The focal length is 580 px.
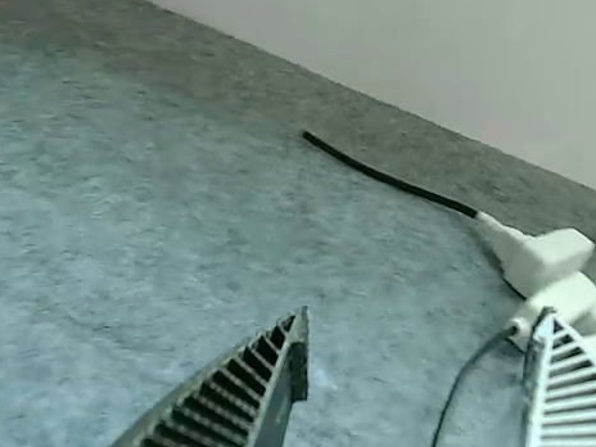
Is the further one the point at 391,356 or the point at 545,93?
the point at 545,93

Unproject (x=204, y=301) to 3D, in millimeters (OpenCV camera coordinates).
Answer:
(-42, 35, 262)

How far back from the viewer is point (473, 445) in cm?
23.6

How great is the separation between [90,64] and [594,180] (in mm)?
368

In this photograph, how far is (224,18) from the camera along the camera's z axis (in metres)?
0.468

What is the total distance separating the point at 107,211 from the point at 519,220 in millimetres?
253

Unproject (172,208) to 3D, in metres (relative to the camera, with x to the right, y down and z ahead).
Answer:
(-0.064, -0.007, 0.303)

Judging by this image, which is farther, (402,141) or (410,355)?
(402,141)

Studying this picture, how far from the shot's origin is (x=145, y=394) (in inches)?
8.70

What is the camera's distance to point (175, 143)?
34.6cm

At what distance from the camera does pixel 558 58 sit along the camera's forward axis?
1.306ft

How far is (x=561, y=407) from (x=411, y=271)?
22.2 cm

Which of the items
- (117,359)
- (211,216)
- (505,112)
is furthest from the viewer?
(505,112)

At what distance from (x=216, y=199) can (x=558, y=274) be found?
0.628 feet

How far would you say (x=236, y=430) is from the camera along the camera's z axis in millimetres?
95

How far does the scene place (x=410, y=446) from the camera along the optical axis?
0.229 meters

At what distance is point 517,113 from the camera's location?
16.78 inches

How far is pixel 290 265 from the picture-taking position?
0.959 feet

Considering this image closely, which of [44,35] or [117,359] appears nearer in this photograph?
[117,359]

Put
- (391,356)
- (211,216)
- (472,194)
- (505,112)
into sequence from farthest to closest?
1. (505,112)
2. (472,194)
3. (211,216)
4. (391,356)

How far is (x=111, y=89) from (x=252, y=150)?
0.314 ft

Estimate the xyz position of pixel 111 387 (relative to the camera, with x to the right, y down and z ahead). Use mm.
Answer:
(-70, 61, 221)

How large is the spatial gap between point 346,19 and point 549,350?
37.4 centimetres
